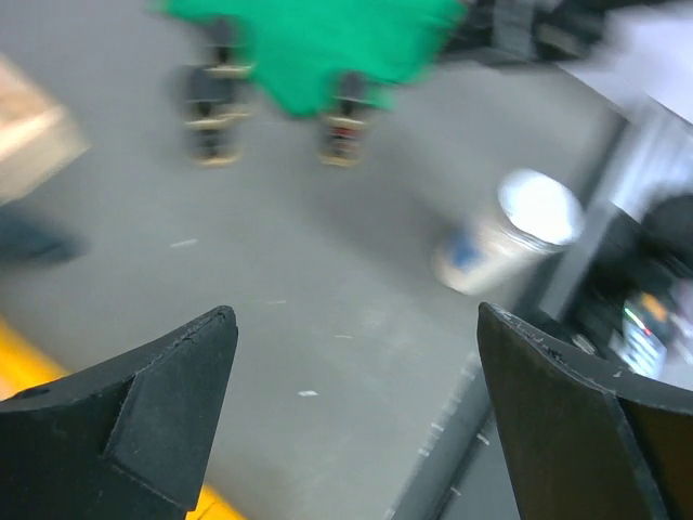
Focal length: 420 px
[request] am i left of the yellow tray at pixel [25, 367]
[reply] Nope.
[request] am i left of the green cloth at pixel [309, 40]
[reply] Nope.
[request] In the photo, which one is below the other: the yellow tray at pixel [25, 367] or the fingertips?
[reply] The yellow tray at pixel [25, 367].
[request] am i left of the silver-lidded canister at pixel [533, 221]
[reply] Yep.
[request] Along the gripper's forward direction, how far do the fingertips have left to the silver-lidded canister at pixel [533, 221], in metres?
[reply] 0.143
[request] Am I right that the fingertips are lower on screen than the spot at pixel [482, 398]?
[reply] Nope.
